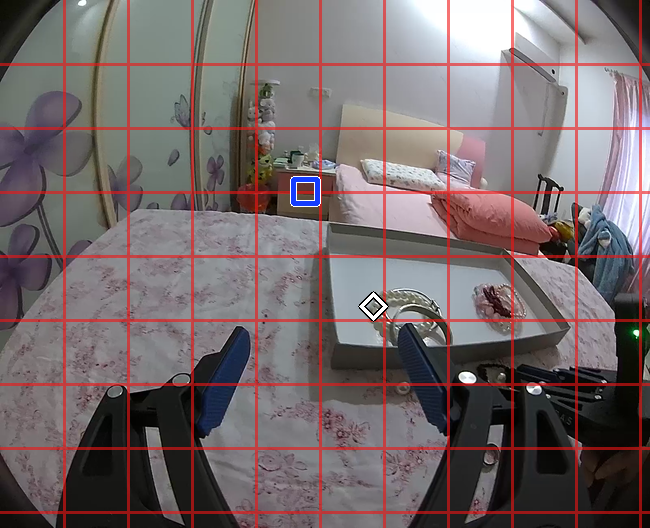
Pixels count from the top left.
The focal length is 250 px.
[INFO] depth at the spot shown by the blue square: 1.94m
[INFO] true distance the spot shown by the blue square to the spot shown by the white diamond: 1.81m
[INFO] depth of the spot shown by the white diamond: 0.25m
